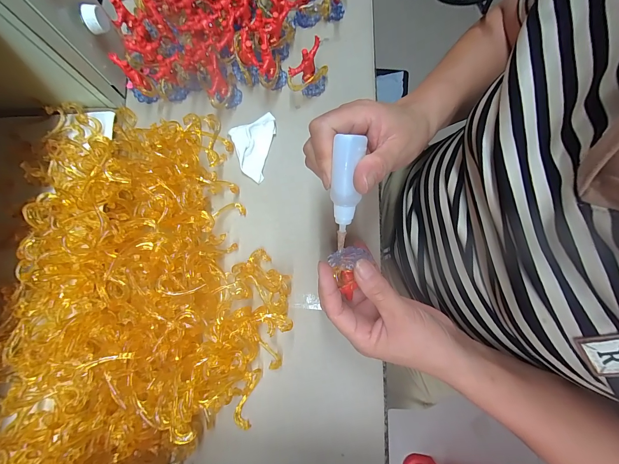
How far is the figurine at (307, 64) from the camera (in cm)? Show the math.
Edges: (315, 35), (307, 96)
Actual span ~ 7.4 cm
Span in pixels = sqrt((315 - 307)**2 + (96 - 35)**2) = 62 px
Focal length ~ 280 px
Distance from the camera = focal length * actual span / span in pixels = 280 * 7.4 / 62 = 33.4 cm
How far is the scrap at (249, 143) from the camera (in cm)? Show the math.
Edges: (260, 117), (260, 183)
Actual span ~ 7.9 cm
Span in pixels = 183 - 117 = 66 px
Distance from the camera = focal length * actual span / span in pixels = 280 * 7.9 / 66 = 33.5 cm
